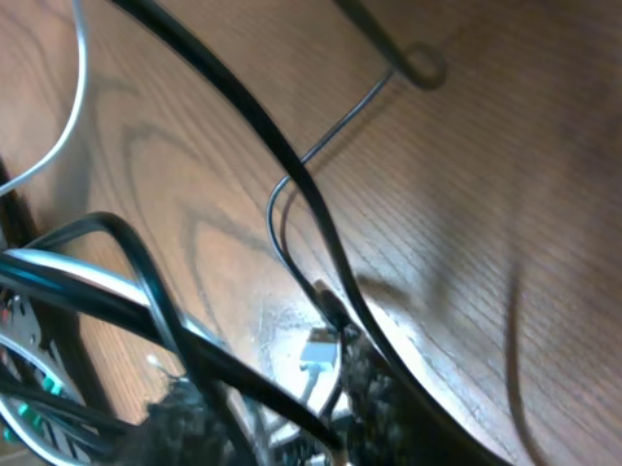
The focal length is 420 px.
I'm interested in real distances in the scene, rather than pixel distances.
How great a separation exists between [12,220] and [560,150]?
19.19 inches

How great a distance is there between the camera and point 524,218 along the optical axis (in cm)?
17.9

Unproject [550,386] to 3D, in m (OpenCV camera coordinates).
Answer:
(0.091, 0.059, 0.168)

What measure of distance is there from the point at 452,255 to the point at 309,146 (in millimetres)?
99

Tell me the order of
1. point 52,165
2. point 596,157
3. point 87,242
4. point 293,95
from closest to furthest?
point 596,157, point 293,95, point 87,242, point 52,165

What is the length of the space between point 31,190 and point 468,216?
1.448ft

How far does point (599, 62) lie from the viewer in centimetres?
17.1

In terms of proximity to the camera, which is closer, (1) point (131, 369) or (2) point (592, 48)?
(2) point (592, 48)

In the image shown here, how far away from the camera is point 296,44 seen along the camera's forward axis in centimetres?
25.2

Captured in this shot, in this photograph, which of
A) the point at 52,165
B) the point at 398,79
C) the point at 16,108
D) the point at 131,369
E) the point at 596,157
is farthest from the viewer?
the point at 16,108

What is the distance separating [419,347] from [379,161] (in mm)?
92

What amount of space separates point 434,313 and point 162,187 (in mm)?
213

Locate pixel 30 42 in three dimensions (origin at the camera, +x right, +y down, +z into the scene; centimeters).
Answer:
(-33.5, -22.9, 47.1)

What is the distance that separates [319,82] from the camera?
0.240 meters

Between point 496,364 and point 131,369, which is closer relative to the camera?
point 496,364

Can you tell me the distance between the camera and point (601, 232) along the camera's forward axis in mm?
165

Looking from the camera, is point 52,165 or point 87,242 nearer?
point 87,242

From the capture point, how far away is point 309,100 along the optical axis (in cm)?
24.3

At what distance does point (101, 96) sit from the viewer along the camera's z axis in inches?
14.51

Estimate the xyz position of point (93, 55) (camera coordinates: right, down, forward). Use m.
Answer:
(-0.208, -0.171, 0.384)

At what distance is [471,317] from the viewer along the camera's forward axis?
18.5 cm

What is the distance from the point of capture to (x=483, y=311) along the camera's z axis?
183 mm
